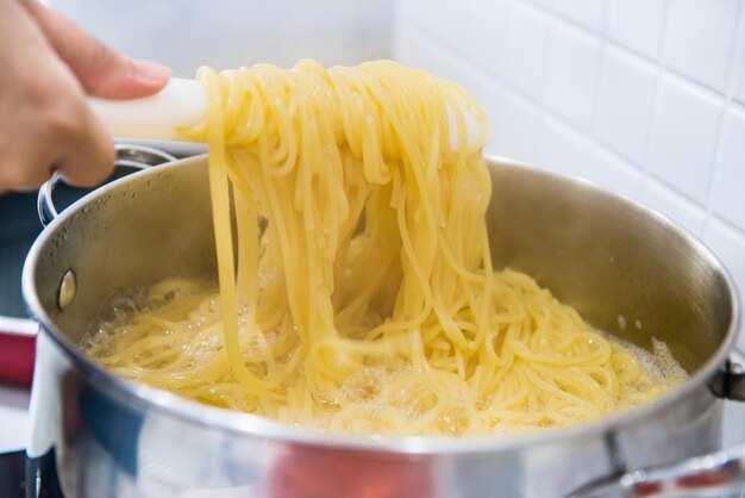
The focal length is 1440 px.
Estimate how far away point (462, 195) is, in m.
0.60
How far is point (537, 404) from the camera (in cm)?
59.1
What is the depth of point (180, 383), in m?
0.59
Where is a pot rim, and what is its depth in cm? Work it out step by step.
Position in the image: (367, 441)
Endpoints: (45, 334), (718, 369)
Span in the image = sqrt((718 - 45)^2 + (369 - 334)^2) = 674 px
Physical span: about 20.6 cm
Distance = focal length * physical span / span in the image = 1440 * 20.6 / 674 = 44.0 cm
